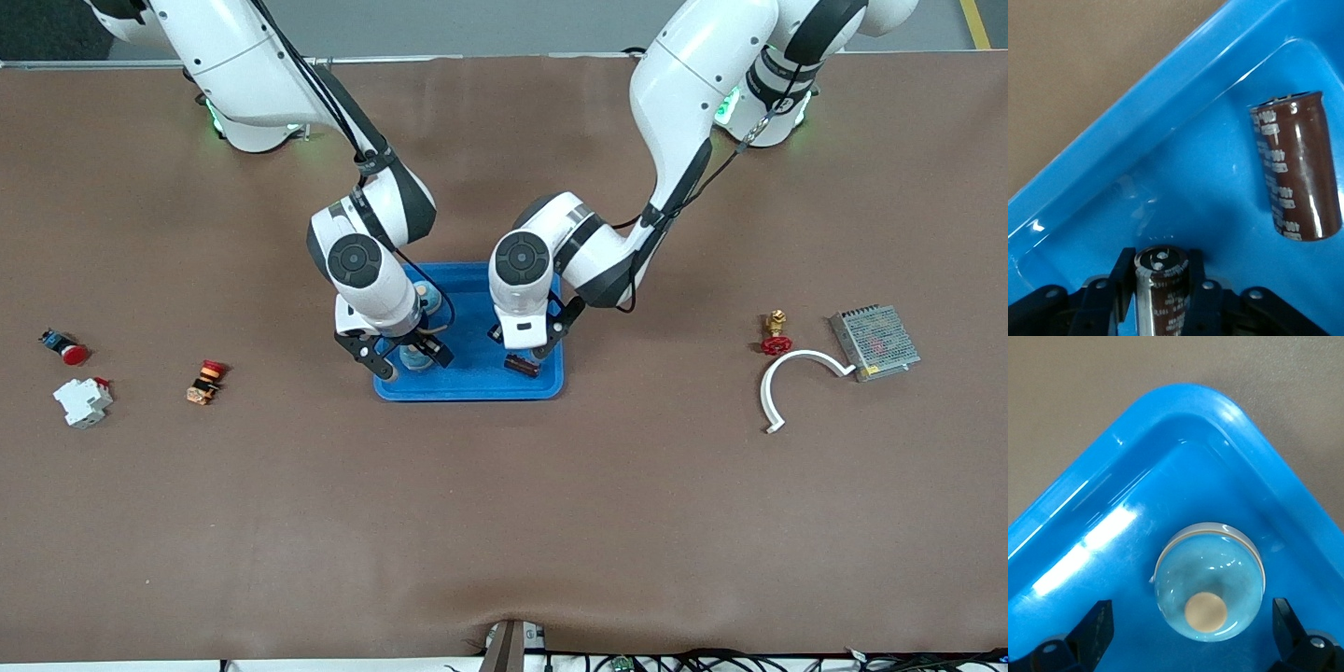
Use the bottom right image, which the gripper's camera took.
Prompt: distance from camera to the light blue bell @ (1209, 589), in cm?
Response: 12.9 cm

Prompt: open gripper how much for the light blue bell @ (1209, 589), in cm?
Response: 5.7 cm

